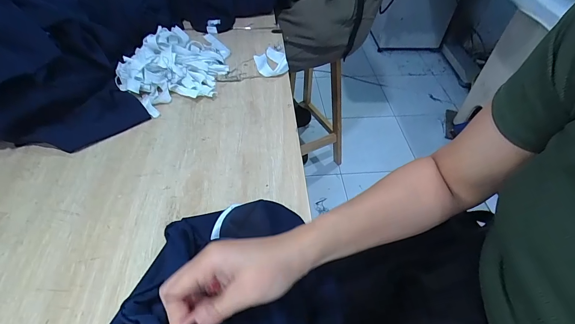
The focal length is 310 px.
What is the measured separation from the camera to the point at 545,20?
3.621 ft

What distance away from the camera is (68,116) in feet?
1.66

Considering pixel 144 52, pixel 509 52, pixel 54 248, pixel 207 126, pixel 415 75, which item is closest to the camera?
pixel 54 248

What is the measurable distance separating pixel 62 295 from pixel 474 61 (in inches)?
89.66

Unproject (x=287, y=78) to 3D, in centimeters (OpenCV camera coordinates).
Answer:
(0.0, -17.5, 65.0)

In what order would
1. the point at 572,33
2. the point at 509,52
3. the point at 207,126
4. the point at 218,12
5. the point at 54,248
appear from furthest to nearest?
1. the point at 509,52
2. the point at 218,12
3. the point at 207,126
4. the point at 54,248
5. the point at 572,33

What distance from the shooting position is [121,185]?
464 millimetres

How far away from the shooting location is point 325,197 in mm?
1387

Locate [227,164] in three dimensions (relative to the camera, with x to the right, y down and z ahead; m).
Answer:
(-0.096, 0.004, 0.500)

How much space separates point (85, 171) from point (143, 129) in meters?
0.11

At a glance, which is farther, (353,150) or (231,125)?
(353,150)

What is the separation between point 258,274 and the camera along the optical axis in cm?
26.0

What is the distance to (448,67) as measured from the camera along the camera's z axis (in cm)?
200.3

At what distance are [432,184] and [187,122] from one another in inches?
16.08

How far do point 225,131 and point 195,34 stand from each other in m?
0.34

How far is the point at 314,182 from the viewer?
4.723 ft

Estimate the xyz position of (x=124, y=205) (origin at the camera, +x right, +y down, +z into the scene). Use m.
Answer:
(-0.231, 0.061, 0.443)

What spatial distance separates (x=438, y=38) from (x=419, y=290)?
83.45 inches

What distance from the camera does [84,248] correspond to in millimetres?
396

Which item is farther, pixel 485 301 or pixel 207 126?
pixel 207 126

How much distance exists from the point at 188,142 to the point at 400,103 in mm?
1597

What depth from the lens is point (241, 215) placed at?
408 millimetres

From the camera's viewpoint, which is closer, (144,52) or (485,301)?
(485,301)
